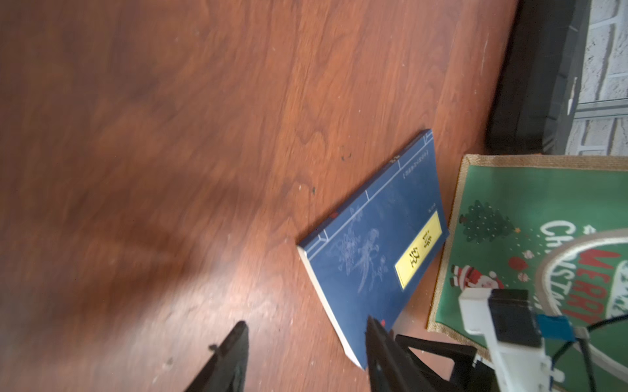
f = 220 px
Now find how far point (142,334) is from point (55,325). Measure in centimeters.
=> ~3.0 centimeters
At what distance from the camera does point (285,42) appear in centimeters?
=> ~12.0 centimeters
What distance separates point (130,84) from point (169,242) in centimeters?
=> ~6.2 centimeters
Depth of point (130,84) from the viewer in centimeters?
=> ~8.3 centimeters
